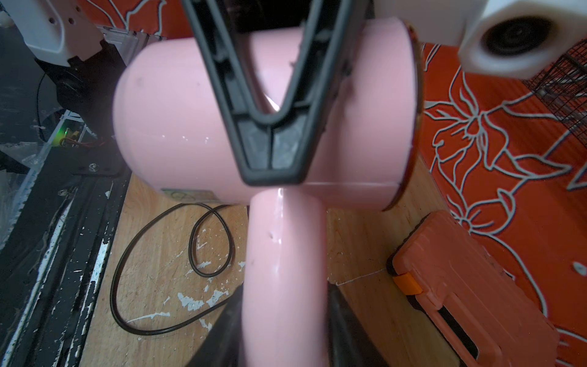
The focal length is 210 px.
Operator: depth of the spot at pixel <220, 341>
I need it in centimeters. Format: JSON
Robot: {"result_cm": 6.4}
Operator: The spot at pixel <233, 95> and the spot at pixel <80, 136>: which is further from the camera? Format: JSON
Robot: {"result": "spot at pixel <80, 136>"}
Operator: Which sits further from the lens, the spot at pixel <498, 338> or the spot at pixel <95, 63>? Format: JSON
Robot: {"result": "spot at pixel <498, 338>"}
Operator: How far away does the spot at pixel <224, 35> sit from the point where this was shot, in centimeters? Format: JSON
Robot: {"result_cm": 6.4}
Operator: how far the spot at pixel <220, 341> from the spot at pixel <498, 338>
I need it in centimeters. Format: JSON
Robot: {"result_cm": 49.1}
Operator: Camera-to-spot at pixel <474, 331> range, in centimeters? Format: JSON
Robot: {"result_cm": 33.8}
Operator: Between the spot at pixel <224, 35> and the spot at pixel <474, 331>, how far is it, in centimeters? Format: JSON
Robot: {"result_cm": 50.9}
